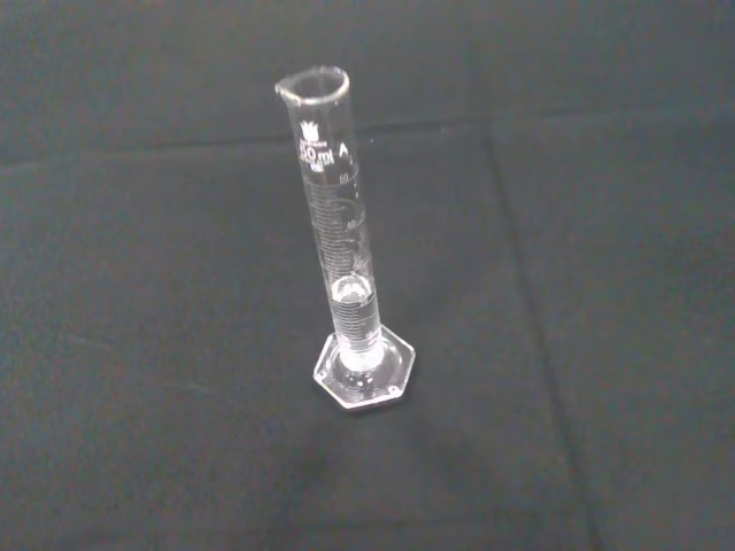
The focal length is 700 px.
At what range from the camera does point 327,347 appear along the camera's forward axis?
16.97 inches

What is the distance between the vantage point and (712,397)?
1.283 feet

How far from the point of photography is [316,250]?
0.50m

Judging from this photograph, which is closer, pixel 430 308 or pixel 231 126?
pixel 430 308

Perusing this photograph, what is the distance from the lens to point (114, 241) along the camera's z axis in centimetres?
52.7

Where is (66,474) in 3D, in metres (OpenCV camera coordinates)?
(-0.170, 0.111, 0.395)

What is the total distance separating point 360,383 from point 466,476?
0.263 feet

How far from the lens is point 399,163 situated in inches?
22.10

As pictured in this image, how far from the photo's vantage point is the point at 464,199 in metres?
0.53

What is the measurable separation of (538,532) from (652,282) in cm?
18.8

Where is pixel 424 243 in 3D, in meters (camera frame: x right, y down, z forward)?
(0.038, -0.023, 0.496)

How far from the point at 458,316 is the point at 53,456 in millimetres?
253

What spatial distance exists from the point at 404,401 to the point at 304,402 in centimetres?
5.9

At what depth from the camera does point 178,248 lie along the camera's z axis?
0.52 meters

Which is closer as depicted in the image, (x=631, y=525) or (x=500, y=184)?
(x=631, y=525)

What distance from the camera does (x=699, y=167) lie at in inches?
20.74

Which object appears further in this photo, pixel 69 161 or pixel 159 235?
pixel 69 161
